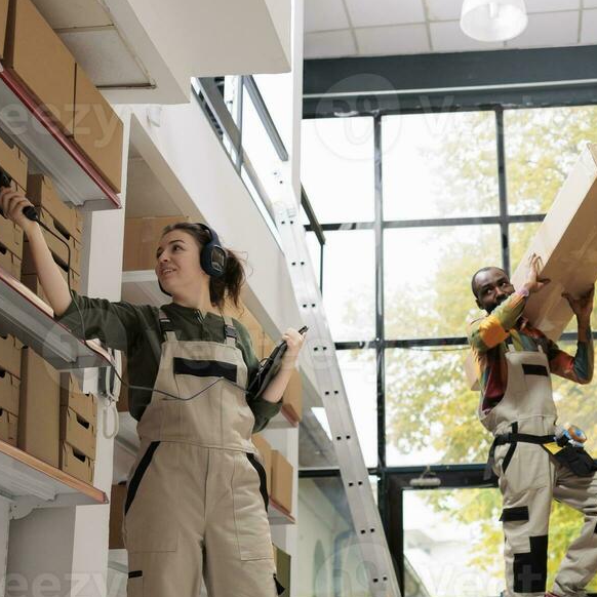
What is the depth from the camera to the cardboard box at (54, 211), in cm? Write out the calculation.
Edges: (25, 181), (79, 239)
True size parallel to the image plane ≈ 21.8 cm
Size in pixels = √((79 − 25)² + (239 − 181)²) = 79 px
Focal length ≈ 1080 px
Distance from the camera = focal length × true size ÷ size in pixels = 1080 × 21.8 ÷ 79 = 298.0 cm
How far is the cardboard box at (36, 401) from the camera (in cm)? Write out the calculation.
Edges: (37, 353), (37, 458)
True size parallel to the image plane ≈ 27.7 cm
Size in pixels = 458 − 353 = 105 px
Distance from the camera = focal length × true size ÷ size in pixels = 1080 × 27.7 ÷ 105 = 284.9 cm
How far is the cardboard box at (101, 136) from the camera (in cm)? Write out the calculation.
Edges: (77, 68), (120, 190)
True size parallel to the image plane ≈ 37.2 cm
Size in pixels = √((120 − 77)² + (190 − 68)²) = 129 px
Distance from the camera = focal length × true size ÷ size in pixels = 1080 × 37.2 ÷ 129 = 311.4 cm
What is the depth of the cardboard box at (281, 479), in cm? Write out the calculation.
Edges: (279, 450), (282, 514)
True size parallel to the image plane ≈ 32.0 cm
Size in pixels = √((282 − 279)² + (514 − 450)²) = 64 px
Distance from the camera = focal length × true size ÷ size in pixels = 1080 × 32.0 ÷ 64 = 540.0 cm
